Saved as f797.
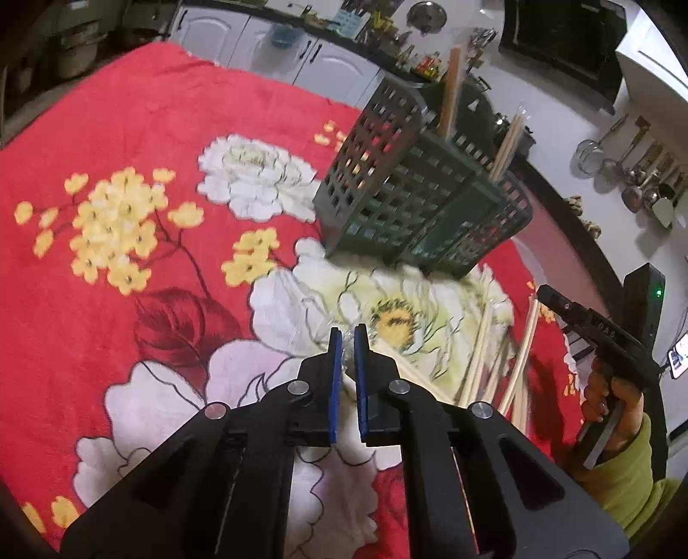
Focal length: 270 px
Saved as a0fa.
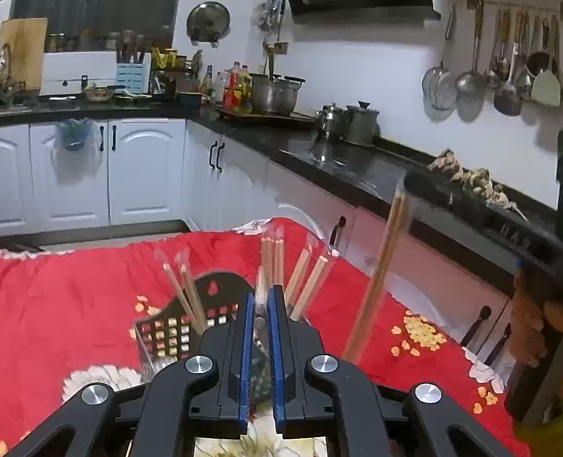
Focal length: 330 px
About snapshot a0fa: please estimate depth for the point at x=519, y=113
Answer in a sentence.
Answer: The range from the camera to the point at x=519, y=113 is 80.4 cm.
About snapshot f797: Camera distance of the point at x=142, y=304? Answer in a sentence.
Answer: The photo places the point at x=142, y=304 at a depth of 10.1 cm.
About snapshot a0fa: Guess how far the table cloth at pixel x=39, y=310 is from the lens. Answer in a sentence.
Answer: The table cloth at pixel x=39, y=310 appears at a camera distance of 39.4 cm.
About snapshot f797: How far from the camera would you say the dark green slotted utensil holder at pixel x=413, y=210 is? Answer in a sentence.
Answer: By my estimate, the dark green slotted utensil holder at pixel x=413, y=210 is 17.7 cm from the camera.
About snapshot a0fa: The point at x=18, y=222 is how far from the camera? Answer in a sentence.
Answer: The distance between the lens and the point at x=18, y=222 is 131.7 cm.
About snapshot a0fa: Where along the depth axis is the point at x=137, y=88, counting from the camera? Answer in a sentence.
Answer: The photo places the point at x=137, y=88 at a depth of 181.2 cm.
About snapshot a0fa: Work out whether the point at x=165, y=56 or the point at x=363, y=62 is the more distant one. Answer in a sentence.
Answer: Measured from the camera, the farther of the point at x=165, y=56 and the point at x=363, y=62 is the point at x=165, y=56.
